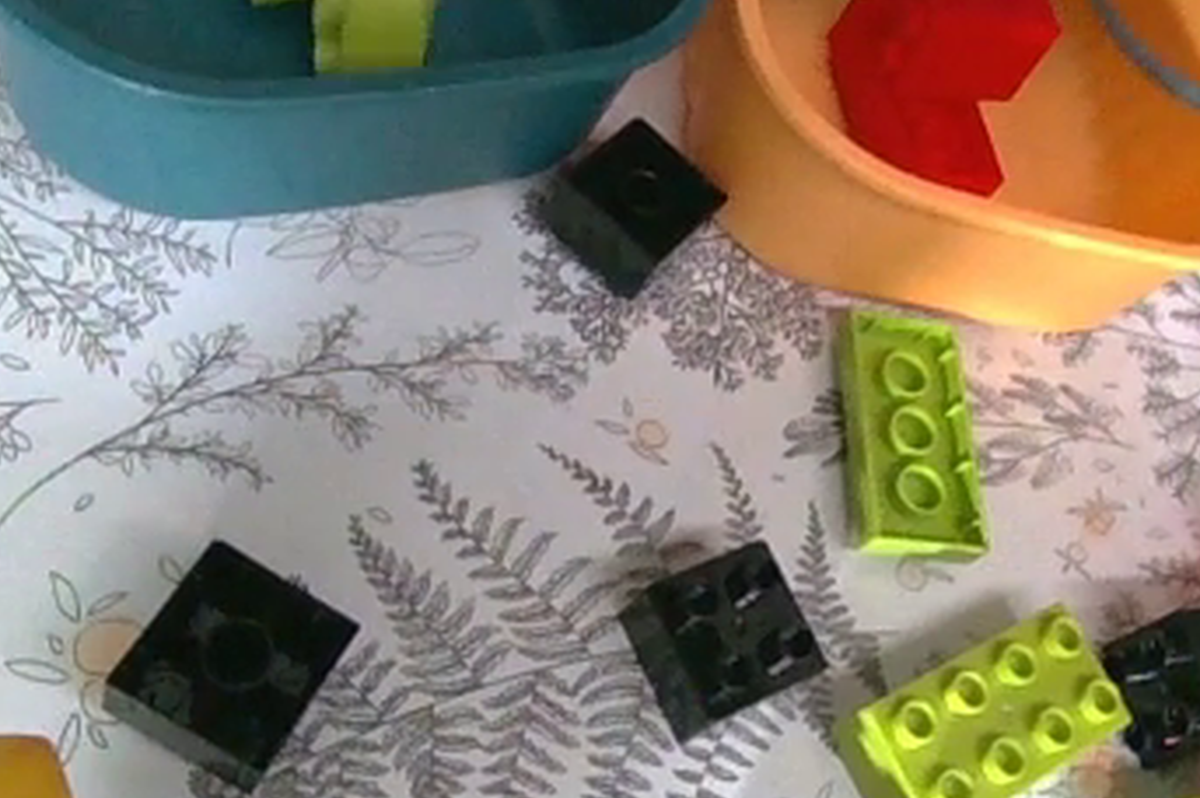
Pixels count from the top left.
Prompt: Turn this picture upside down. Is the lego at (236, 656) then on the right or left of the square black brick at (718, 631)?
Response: right

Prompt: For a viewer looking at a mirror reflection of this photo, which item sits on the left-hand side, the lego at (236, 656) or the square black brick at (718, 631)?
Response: the square black brick

